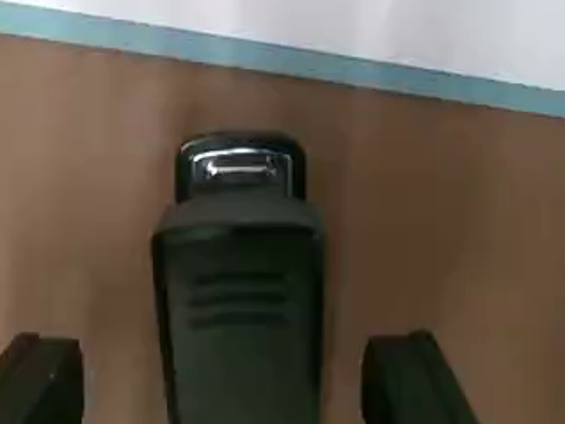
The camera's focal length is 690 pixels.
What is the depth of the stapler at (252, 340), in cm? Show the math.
True size ≈ 3.4 cm
Edge pixels: (160, 340), (322, 340)
Size in pixels = 322 - 160 = 162 px
Distance from the camera = focal length × true size / size in pixels = 690 × 3.4 / 162 = 14.5 cm
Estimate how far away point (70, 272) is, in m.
0.212
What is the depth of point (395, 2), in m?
0.206
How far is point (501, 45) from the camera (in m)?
0.210
